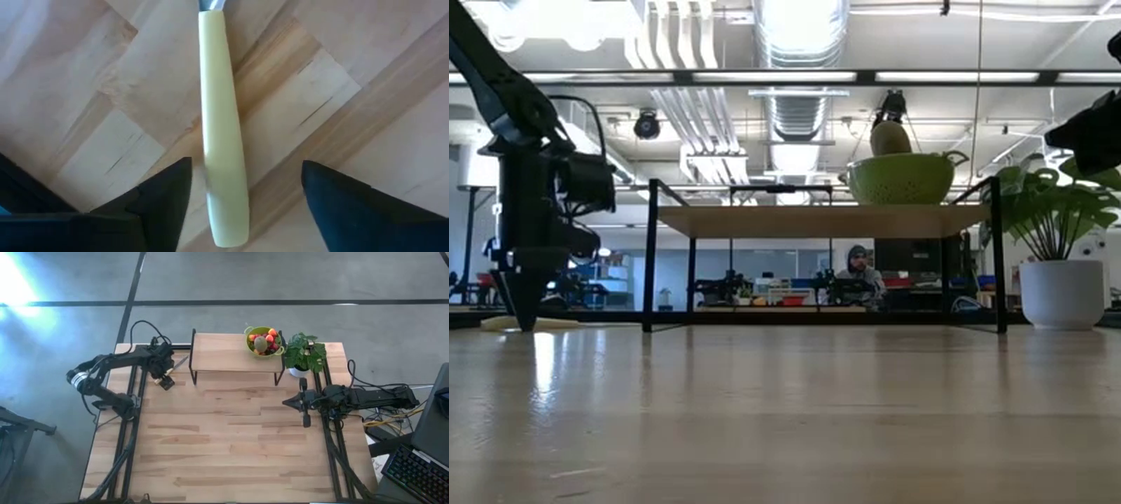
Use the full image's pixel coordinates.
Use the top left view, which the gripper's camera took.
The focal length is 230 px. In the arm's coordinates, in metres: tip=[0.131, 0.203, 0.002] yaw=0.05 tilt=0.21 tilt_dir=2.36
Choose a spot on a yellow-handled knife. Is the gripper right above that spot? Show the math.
Yellow-handled knife: at (221, 126)
Spot straight below the gripper: (247, 167)
Error right in the picture ≈ -0.011 m
Error up in the picture ≈ 0.022 m
Picture right, in the arm's axes = (cos(yaw), sin(yaw)) = (cos(0.05), sin(0.05)) = (0.999, 0.050)
Picture up, in the arm's axes = (-sin(yaw), cos(yaw)) = (-0.050, 0.999)
Move = error right * picture right + error up * picture up = -0.011 * (0.999, 0.050) + 0.022 * (-0.050, 0.999) = (-0.012, 0.021) m
New position = tip + move = (0.131, 0.203) + (-0.012, 0.021) = (0.119, 0.224) m
Length of the move = sqrt((-0.012)^2 + 0.021^2) = 0.024 m
Lined up (within 0.02 m)? 0.024 >= 0.02, so no
